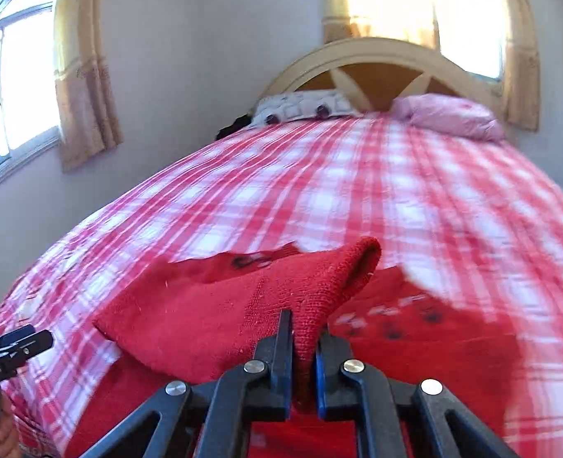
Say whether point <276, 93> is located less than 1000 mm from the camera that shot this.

No

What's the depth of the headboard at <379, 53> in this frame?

1251 mm

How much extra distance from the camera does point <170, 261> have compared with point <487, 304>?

155 mm

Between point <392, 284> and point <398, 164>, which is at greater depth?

Point <398, 164>

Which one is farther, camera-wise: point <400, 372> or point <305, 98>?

Point <305, 98>

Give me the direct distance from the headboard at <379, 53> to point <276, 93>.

788 mm

